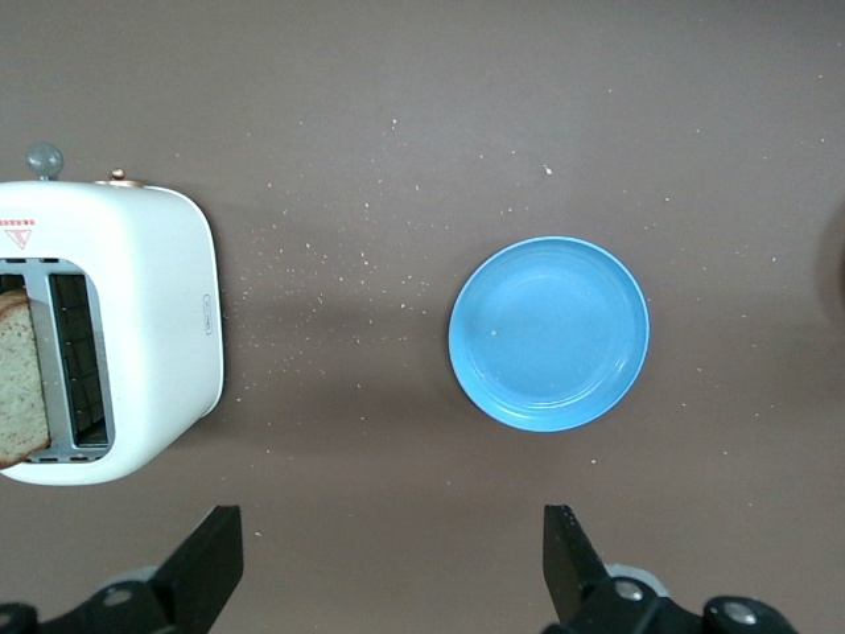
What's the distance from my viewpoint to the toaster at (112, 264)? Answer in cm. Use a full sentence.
The distance from the camera to the toaster comes out to 34.5 cm.

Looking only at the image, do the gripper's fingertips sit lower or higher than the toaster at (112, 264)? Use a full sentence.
The gripper's fingertips are lower in the image.

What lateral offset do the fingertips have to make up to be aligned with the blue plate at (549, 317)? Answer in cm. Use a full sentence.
For the fingers to line up with the blue plate, the hand should shift 13.3 cm right.

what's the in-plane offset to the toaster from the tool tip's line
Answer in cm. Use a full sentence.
The lateral and vertical move bringing the gripper in line with the toaster is 20.4 cm left and 8.5 cm up.

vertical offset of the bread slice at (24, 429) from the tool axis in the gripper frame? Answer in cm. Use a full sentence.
The gripper's vertical error to the bread slice at (24, 429), expressed in its own frame, is 2.7 cm down.

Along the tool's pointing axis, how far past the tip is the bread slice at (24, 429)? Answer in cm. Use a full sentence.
Moving straight along its axis, the tool tip reaches the level of the bread slice after 17.9 cm.

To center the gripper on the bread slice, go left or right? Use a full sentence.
Relative to my fingers, the bread slice is on my left.

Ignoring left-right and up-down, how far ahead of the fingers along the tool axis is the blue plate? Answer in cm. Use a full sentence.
To be level with the blue plate, the gripper must still advance 35.7 cm.

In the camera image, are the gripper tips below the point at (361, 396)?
Yes.

